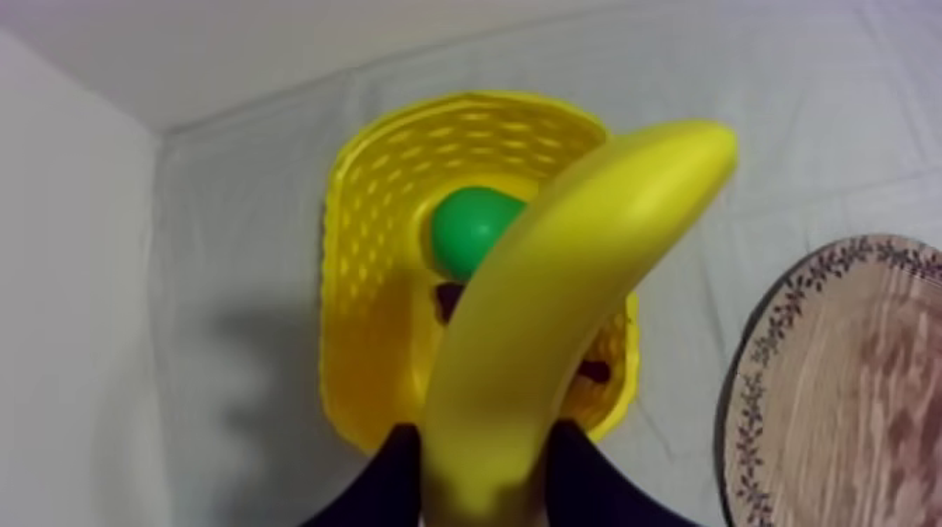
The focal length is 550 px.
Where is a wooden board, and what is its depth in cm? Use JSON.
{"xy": [841, 379], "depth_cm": 36.0}
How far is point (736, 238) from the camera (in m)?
0.402
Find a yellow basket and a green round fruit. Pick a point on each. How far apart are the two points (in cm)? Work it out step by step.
Yellow basket: at (370, 281), depth ≈ 37.7 cm
Green round fruit: at (470, 230), depth ≈ 37.5 cm
Difference in the image plane ≈ 7.8 cm
Depth difference = 37.7 − 37.5 = 0.2 cm
Total distance = √(difference in the image plane² + depth difference²) = √(7.8² + 0.2²) = 7.8 cm
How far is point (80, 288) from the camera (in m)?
0.375
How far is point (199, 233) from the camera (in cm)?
47.5
